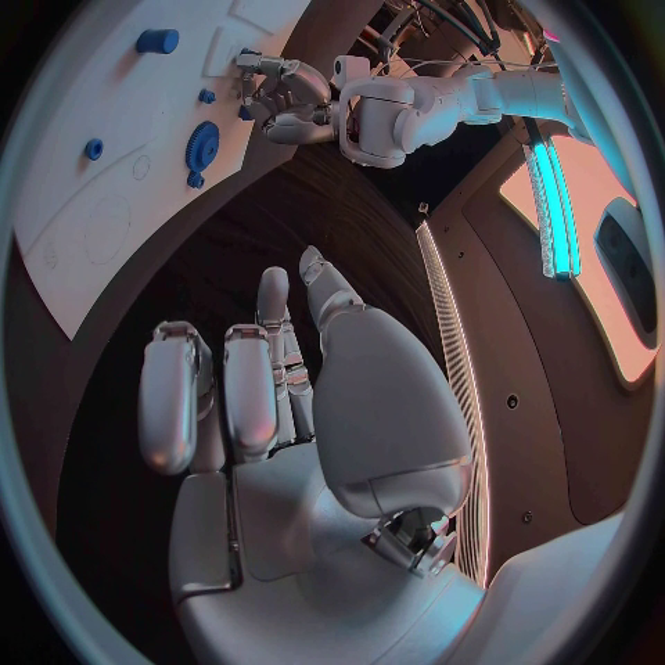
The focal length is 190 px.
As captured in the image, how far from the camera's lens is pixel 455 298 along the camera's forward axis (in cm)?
161.2

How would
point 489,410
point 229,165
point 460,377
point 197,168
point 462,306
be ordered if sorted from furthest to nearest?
point 462,306 > point 460,377 > point 489,410 > point 229,165 > point 197,168

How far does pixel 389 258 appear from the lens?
5.070 ft

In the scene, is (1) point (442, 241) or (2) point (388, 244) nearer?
(2) point (388, 244)

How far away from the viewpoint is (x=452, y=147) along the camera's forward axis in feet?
5.94

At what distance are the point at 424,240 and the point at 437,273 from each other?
71.6cm

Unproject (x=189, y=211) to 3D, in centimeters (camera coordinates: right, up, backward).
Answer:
(-23.9, 16.9, -24.7)

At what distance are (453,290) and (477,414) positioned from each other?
1.09m

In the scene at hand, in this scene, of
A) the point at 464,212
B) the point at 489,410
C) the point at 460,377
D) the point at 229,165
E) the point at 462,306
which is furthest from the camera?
the point at 464,212

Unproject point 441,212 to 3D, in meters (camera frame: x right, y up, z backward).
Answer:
(1.709, 1.444, -2.280)

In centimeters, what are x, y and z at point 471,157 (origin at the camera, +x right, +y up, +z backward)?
(211.5, 206.0, -178.1)

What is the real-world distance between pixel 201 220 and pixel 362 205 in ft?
5.78

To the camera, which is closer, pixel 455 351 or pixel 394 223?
pixel 455 351

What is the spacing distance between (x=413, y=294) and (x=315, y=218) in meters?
0.98

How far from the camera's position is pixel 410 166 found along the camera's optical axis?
2187mm

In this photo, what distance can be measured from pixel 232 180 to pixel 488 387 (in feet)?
5.39

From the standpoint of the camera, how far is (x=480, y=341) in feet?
4.01

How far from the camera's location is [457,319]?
4.839 feet

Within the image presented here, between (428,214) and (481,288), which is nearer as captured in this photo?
(481,288)

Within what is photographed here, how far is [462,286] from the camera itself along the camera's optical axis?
157.9cm

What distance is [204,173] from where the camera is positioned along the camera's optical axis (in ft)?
0.73

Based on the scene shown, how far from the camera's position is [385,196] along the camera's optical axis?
2.52 meters

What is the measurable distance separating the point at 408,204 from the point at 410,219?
20.9cm
